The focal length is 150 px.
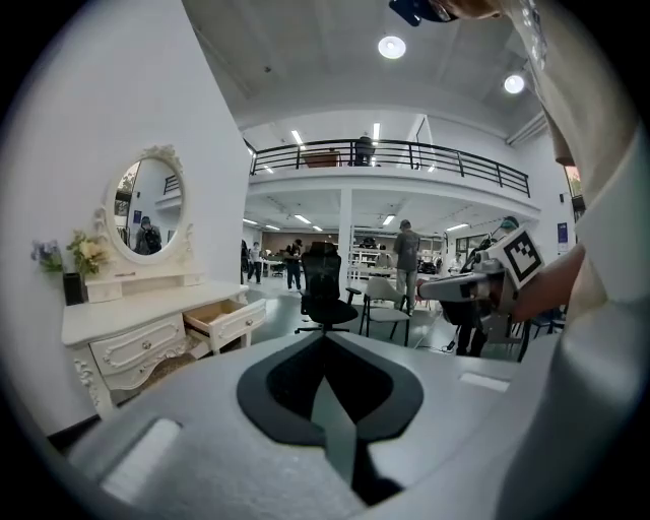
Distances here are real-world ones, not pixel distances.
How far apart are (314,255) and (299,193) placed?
2.36 m

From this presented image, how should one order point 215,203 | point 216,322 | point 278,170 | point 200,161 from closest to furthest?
point 216,322
point 200,161
point 215,203
point 278,170

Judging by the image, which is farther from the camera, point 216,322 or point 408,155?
point 408,155

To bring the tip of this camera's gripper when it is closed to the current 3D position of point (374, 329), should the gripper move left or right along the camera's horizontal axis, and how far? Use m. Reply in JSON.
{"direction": "right", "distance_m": 0.708}

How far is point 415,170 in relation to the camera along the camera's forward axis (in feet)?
9.32

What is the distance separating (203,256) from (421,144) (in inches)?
187.50

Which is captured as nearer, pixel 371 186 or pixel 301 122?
pixel 371 186

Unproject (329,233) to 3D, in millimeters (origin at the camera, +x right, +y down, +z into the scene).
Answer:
(156, -948, 5799)

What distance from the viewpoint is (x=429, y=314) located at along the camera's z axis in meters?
2.71

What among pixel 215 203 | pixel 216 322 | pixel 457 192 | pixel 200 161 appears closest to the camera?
pixel 216 322

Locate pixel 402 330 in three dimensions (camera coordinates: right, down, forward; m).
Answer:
(1.157, 1.096, 2.025)

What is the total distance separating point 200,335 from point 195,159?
1178 mm

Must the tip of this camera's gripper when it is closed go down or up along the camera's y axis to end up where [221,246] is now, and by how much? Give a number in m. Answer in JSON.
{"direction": "up", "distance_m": 0.157}

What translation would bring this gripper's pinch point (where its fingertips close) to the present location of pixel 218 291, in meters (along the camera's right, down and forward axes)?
(-0.667, 0.159, 0.713)

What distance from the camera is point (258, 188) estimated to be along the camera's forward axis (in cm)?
350.1

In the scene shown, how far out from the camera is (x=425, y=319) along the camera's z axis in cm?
246.4

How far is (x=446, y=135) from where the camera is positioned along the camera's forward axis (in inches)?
109.86

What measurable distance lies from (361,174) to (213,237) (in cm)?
302.5

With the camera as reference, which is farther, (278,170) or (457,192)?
(278,170)

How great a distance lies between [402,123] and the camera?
373.8 cm

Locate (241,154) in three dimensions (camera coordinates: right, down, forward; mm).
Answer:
(-883, -1082, 1306)

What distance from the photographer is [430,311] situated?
286.7cm

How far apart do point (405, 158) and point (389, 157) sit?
0.41 m

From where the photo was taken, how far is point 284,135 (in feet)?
15.79

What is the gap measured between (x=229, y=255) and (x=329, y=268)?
3.857 ft

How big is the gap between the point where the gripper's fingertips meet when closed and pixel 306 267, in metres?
1.76

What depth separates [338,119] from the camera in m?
4.02
